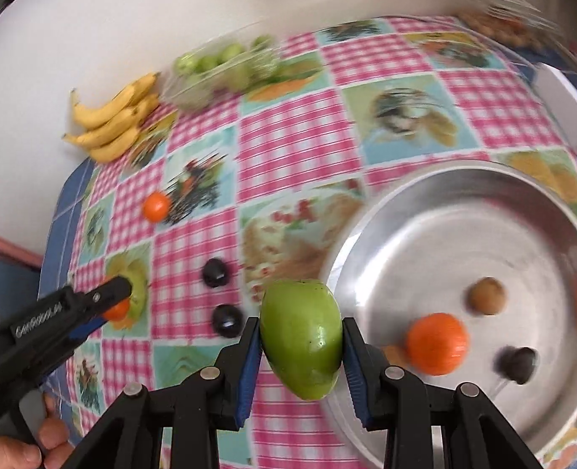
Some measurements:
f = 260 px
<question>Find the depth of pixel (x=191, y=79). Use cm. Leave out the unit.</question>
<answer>34.1</answer>
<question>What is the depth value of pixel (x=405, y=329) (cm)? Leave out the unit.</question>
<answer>15.8</answer>
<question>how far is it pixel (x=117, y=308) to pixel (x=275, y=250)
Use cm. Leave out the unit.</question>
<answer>14.3</answer>
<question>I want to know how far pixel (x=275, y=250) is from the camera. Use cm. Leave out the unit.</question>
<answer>21.7</answer>
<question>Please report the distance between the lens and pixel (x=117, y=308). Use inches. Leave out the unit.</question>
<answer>6.6</answer>
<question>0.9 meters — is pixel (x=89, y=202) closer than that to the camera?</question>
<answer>yes</answer>
